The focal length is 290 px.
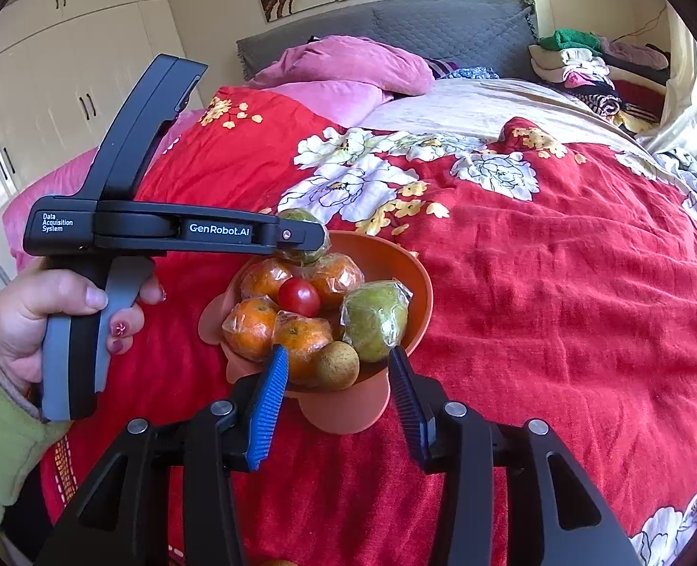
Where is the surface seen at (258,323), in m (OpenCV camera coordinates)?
(-0.055, 0.025, 0.171)

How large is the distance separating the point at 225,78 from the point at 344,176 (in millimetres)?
2566

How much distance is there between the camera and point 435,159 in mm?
314

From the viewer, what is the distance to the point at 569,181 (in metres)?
0.244

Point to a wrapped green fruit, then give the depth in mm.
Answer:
[376, 320], 148 mm

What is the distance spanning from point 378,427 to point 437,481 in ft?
0.131

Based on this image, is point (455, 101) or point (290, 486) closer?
point (290, 486)

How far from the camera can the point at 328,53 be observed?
0.646m

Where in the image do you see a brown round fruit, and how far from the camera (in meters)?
(337,365), 0.135 meters

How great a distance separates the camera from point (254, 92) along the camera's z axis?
399mm

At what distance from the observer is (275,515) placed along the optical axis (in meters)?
0.104

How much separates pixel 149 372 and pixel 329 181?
0.929ft

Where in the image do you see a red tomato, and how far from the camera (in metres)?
(299,296), 0.174 metres

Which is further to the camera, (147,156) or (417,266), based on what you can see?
(417,266)

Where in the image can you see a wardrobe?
(58, 89)

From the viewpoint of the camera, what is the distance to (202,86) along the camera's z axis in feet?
6.636

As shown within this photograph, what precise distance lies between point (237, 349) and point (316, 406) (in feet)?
0.218

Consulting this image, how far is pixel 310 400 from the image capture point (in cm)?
13.9

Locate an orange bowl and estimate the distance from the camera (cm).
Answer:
(418, 273), 17.9 cm

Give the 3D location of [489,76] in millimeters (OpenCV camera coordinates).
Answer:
(795, -1138, 1155)

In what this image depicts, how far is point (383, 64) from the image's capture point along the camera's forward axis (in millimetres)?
693
